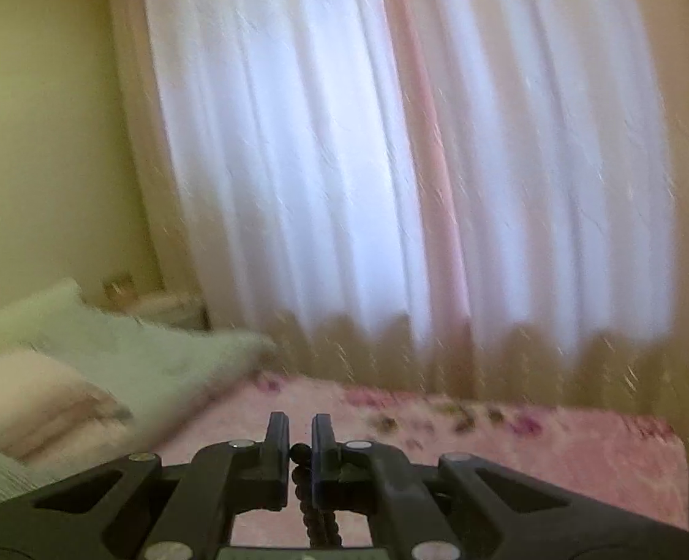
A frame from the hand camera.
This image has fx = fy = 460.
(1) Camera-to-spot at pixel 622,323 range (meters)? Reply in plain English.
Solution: The distance between the lens and the spot at pixel 622,323 is 1.16 m.
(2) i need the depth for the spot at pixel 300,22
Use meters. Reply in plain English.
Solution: The camera is separated from the spot at pixel 300,22 by 1.42 m.
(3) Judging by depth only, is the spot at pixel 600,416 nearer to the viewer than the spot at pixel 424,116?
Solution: yes
